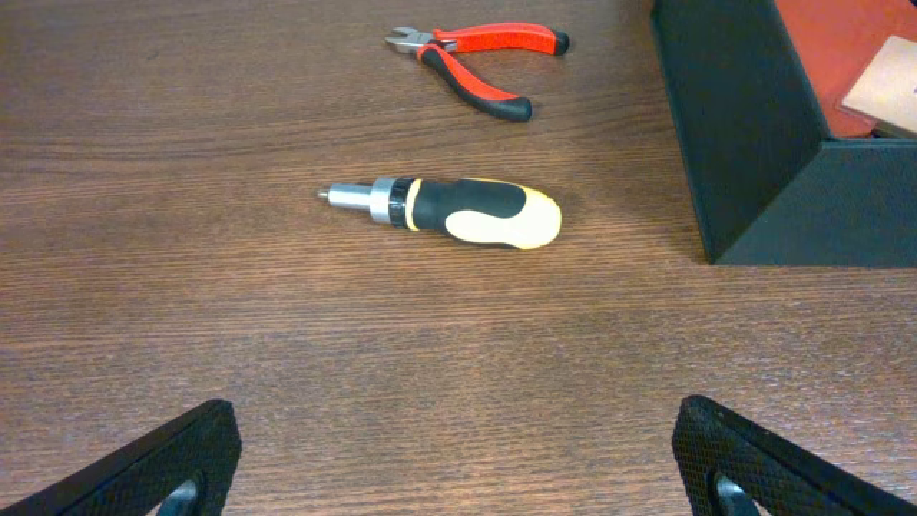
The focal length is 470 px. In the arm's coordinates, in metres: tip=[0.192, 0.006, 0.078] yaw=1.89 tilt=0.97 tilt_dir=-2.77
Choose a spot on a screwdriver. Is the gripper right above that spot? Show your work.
Screwdriver: at (482, 209)
Where the gripper would land: (473, 468)
Gap right in the picture ≈ 0.005 m
Gap up in the picture ≈ 0.097 m
Picture right, in the arm's axes = (cos(yaw), sin(yaw)) = (cos(1.89), sin(1.89)) = (-0.314, 0.949)
Picture up, in the arm's axes = (-sin(yaw), cos(yaw)) = (-0.949, -0.314)
Move = gap right × picture right + gap up × picture up = 0.005 × (-0.314, 0.949) + 0.097 × (-0.949, -0.314) = (-0.094, -0.026) m
New position = tip + move = (0.192, 0.006) + (-0.094, -0.026) = (0.098, -0.020) m
Length of the move = √((-0.094)² + (-0.026)²) = 0.098 m
Lined up (within 0.02 m)? 0.098 ≥ 0.02, so no
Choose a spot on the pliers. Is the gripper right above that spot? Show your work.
Pliers: at (530, 36)
Where the gripper would land: (473, 468)
Gap right in the picture ≈ 0.035 m
Gap up in the picture ≈ 0.235 m
Picture right, in the arm's axes = (cos(yaw), sin(yaw)) = (cos(1.89), sin(1.89)) = (-0.314, 0.949)
Picture up, in the arm's axes = (-sin(yaw), cos(yaw)) = (-0.949, -0.314)
Move = gap right × picture right + gap up × picture up = 0.035 × (-0.314, 0.949) + 0.235 × (-0.949, -0.314) = (-0.234, -0.041) m
New position = tip + move = (0.192, 0.006) + (-0.234, -0.041) = (-0.042, -0.035) m
Length of the move = √((-0.234)² + (-0.041)²) = 0.238 m
Lined up (within 0.02 m)? 0.238 ≥ 0.02, so no
